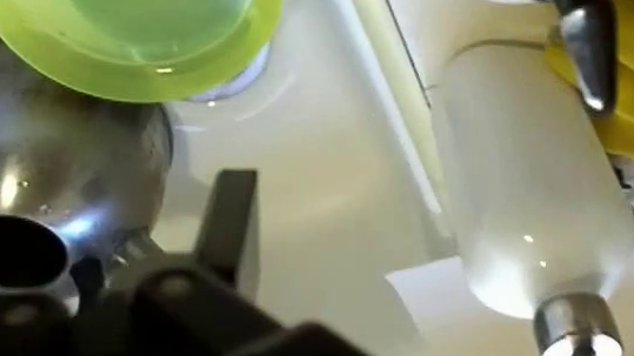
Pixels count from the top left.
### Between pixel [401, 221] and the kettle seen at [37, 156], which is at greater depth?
Pixel [401, 221] is farther.

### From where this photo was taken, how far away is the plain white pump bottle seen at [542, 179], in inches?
Depth: 14.4in.

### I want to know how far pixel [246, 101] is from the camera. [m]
The depth is 0.672m.

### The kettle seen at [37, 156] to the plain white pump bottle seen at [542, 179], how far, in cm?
36.2cm or so.

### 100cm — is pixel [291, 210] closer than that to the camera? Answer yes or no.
yes

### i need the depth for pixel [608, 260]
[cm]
It's 35.4cm away.

